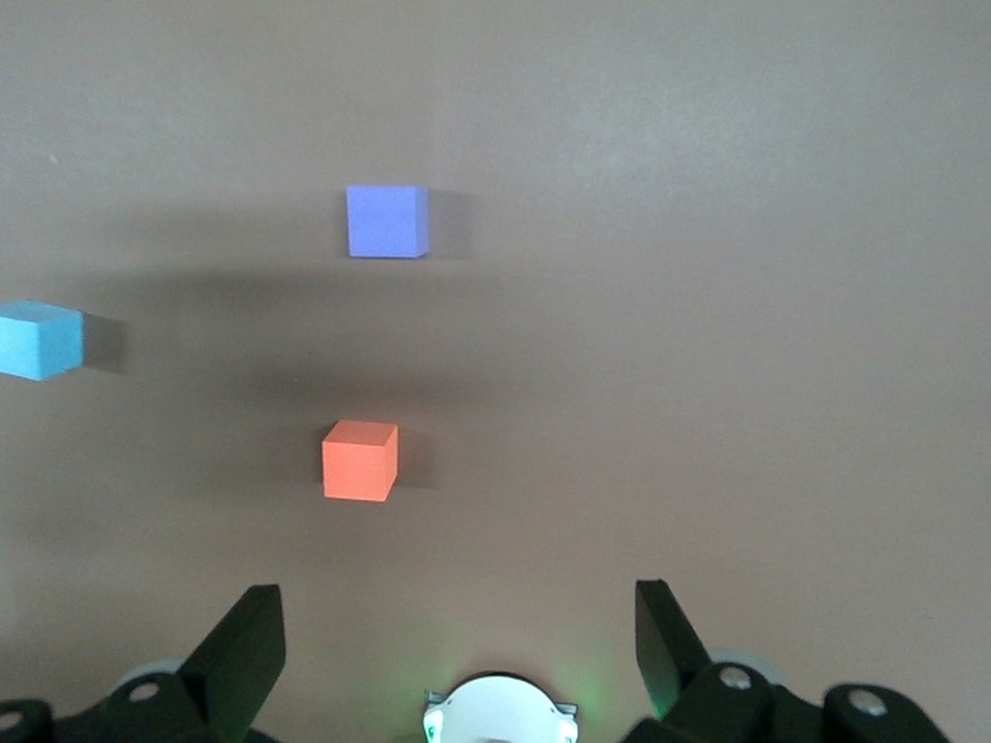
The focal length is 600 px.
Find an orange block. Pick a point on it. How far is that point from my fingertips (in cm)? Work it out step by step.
Where the fingertips would meet: at (459, 592), depth ≈ 16.4 cm
Orange block: at (360, 449), depth ≈ 58.2 cm
Ahead = object depth − fingertip depth = 58.2 − 16.4 = 41.8 cm
Right of the fingertips ≈ -12.4 cm
Down from the fingertips ≈ 1.4 cm
Straight-line distance = √(ahead² + right² + down²) = √(41.8² + (-12.4)² + 1.4²) = 43.6 cm
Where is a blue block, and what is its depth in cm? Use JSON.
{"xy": [39, 333], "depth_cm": 56.9}
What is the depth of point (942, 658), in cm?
66.5
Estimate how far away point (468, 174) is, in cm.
55.2
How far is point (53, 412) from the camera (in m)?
0.657
